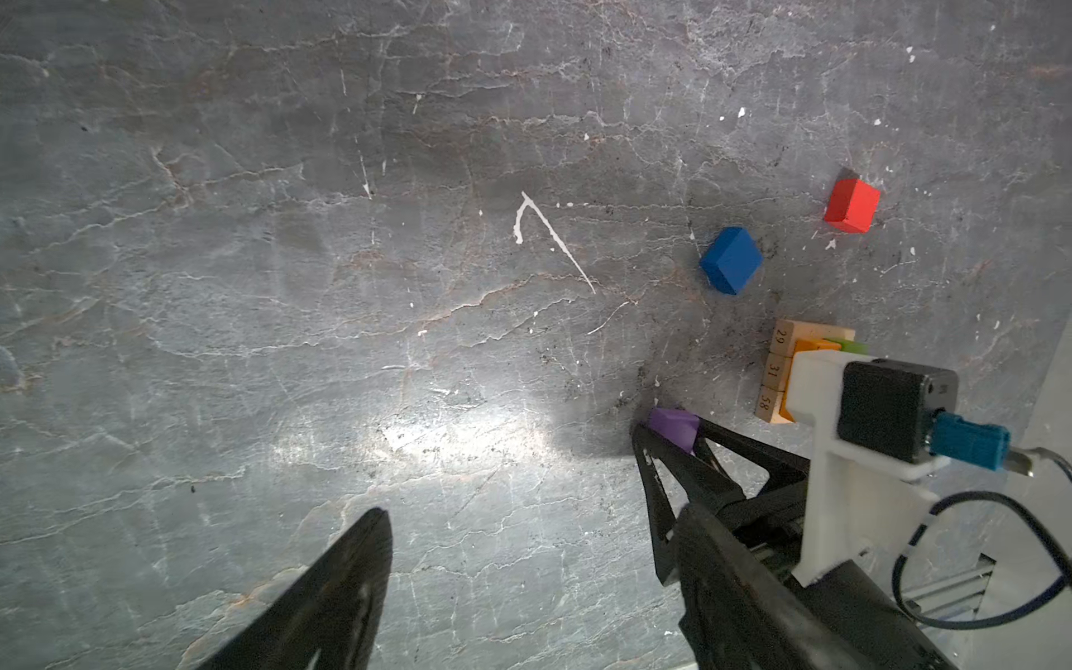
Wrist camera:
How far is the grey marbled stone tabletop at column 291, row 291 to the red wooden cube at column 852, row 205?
~0.360 m
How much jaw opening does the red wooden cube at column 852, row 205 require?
~0.034 m
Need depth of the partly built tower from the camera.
~0.284 m
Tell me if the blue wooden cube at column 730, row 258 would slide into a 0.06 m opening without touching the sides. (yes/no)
yes
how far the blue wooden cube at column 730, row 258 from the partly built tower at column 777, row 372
~0.105 m
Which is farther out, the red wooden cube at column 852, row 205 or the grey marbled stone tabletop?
the red wooden cube
